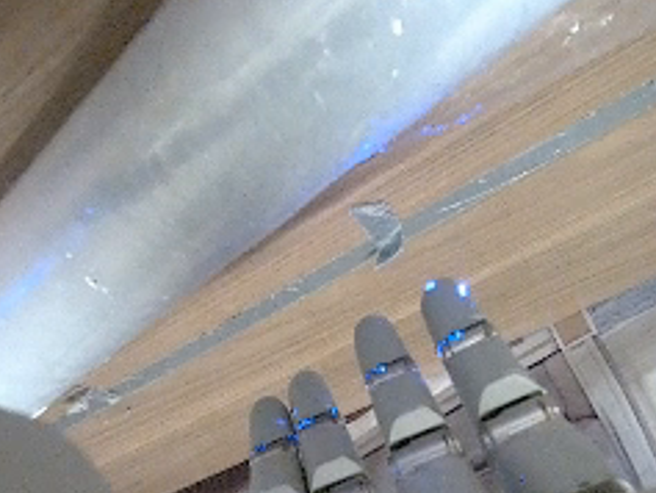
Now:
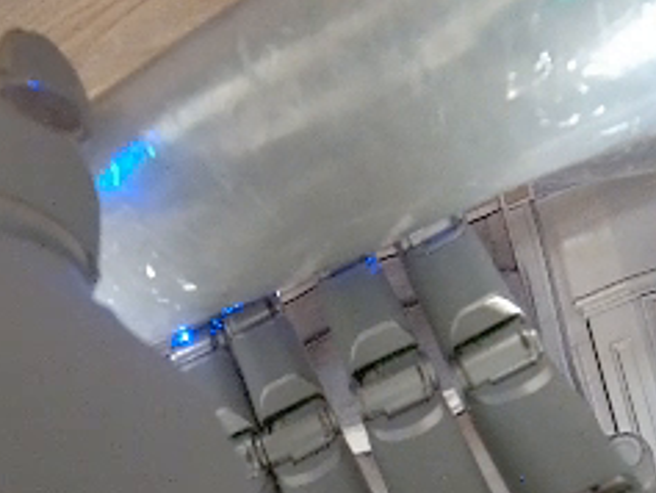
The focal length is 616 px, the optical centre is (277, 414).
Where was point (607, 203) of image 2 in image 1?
out of view
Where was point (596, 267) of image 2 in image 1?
out of view
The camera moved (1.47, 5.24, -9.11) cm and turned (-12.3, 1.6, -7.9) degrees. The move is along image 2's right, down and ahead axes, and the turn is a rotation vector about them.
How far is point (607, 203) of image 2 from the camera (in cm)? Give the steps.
Same point in image 1: out of view, so can't triangulate
Depth by eye ≈ 51.9 cm
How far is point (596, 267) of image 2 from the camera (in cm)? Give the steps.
Same point in image 1: out of view, so can't triangulate
Depth by eye ≈ 52.3 cm
